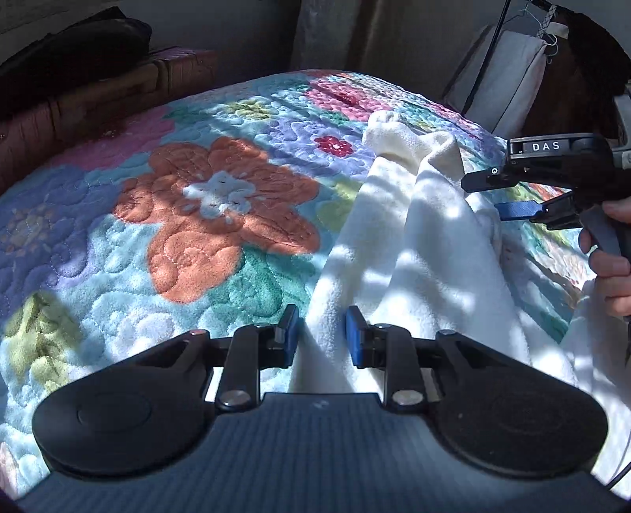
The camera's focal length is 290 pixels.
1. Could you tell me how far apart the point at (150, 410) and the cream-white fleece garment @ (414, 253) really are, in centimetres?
~15.9 cm
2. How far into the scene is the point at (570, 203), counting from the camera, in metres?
~0.186 m
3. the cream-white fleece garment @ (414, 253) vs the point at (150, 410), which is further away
the cream-white fleece garment @ (414, 253)
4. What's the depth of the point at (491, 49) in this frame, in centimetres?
~71.1 cm
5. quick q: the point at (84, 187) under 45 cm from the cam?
yes
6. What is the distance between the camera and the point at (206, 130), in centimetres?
~28.1 cm
